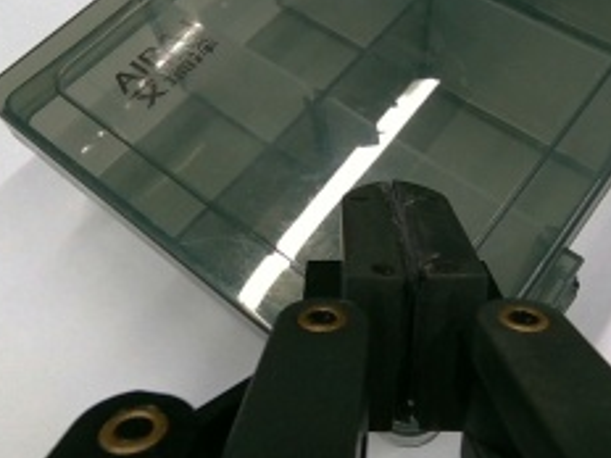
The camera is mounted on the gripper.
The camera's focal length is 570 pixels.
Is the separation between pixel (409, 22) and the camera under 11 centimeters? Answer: Nope.
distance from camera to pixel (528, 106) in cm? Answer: 16.0 centimeters.
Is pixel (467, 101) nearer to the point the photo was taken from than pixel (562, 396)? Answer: Nope.
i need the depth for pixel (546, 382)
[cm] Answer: 6.1 centimeters.
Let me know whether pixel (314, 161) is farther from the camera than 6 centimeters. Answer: Yep.
